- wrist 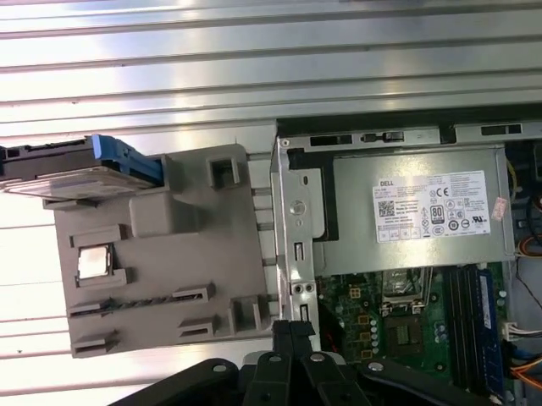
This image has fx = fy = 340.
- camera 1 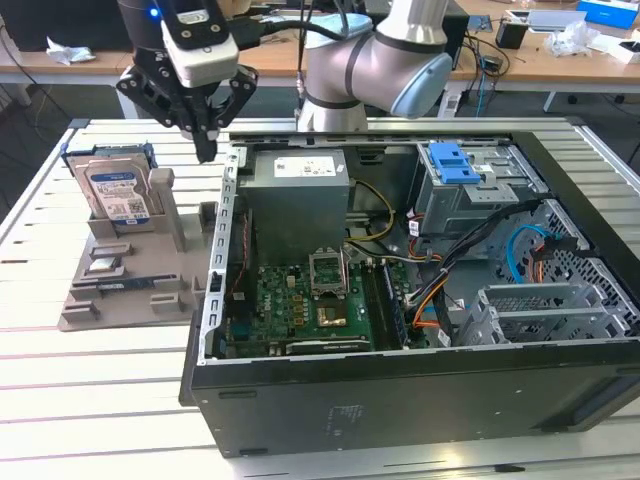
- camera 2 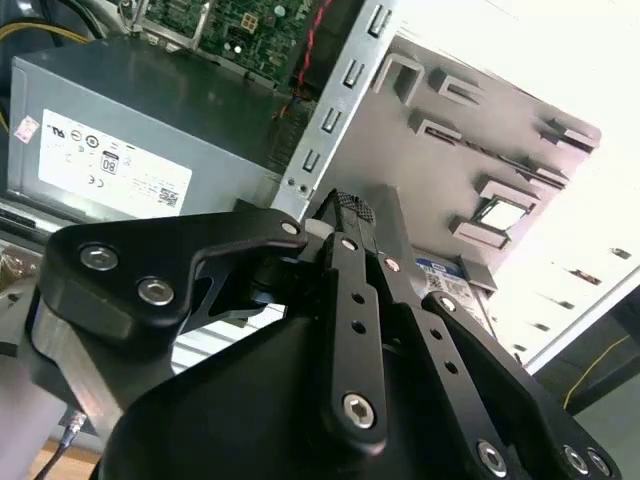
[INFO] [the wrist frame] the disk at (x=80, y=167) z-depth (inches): 9
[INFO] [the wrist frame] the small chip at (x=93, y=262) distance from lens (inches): 14
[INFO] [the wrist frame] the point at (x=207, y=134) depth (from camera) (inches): 15
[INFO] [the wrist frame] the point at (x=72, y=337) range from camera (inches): 14
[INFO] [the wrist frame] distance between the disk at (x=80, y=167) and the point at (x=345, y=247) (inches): 7
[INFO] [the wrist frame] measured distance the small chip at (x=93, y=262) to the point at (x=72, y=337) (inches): 3
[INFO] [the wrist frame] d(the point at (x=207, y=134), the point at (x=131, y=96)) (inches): 4
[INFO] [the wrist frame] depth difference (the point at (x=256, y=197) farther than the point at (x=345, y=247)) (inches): 6
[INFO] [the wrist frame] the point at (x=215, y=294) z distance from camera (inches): 14
